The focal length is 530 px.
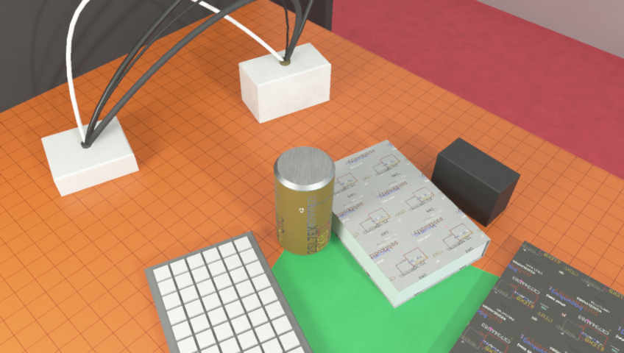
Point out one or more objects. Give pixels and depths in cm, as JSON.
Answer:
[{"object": "can", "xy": [304, 199], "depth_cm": 55.0}, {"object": "block", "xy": [474, 181], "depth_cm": 63.6}, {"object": "book", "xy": [400, 223], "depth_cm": 61.9}]

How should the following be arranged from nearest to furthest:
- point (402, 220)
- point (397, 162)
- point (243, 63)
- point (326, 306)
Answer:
point (326, 306), point (402, 220), point (397, 162), point (243, 63)

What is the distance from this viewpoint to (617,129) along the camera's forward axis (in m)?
2.224

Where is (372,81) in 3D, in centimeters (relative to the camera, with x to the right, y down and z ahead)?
(10.0, -15.5, 86.7)

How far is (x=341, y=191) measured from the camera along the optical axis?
0.652m

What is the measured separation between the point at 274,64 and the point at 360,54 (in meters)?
0.210

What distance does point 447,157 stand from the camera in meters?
0.654

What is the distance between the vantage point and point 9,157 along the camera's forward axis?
73.0 centimetres

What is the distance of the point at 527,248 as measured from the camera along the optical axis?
0.627 meters

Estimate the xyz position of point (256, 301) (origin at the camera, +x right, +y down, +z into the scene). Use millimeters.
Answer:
(-59, 134, 565)

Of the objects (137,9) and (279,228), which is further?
(137,9)

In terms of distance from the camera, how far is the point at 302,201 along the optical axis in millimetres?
553

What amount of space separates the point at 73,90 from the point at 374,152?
398 millimetres

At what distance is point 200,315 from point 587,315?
0.413 m

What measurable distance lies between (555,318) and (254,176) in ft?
1.315

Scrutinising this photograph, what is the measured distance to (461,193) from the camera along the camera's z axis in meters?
0.663

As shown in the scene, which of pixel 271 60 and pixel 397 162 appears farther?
pixel 271 60

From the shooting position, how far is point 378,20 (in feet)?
9.139
